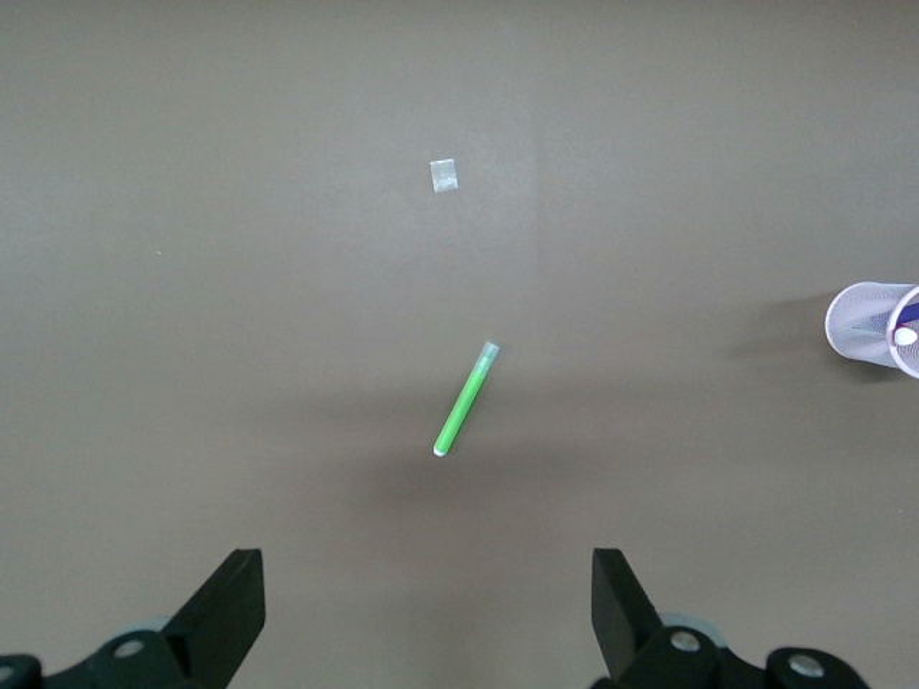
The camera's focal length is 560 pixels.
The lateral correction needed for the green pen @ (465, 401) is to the right.
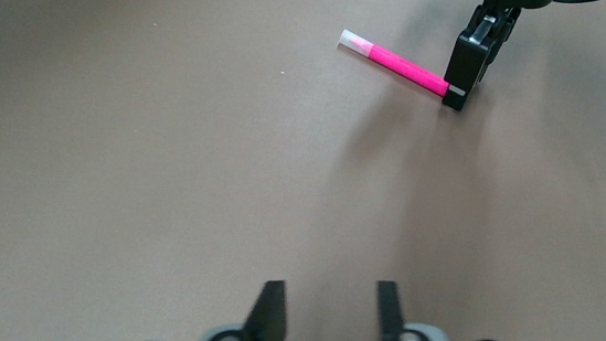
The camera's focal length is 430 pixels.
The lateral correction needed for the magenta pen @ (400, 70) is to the right.
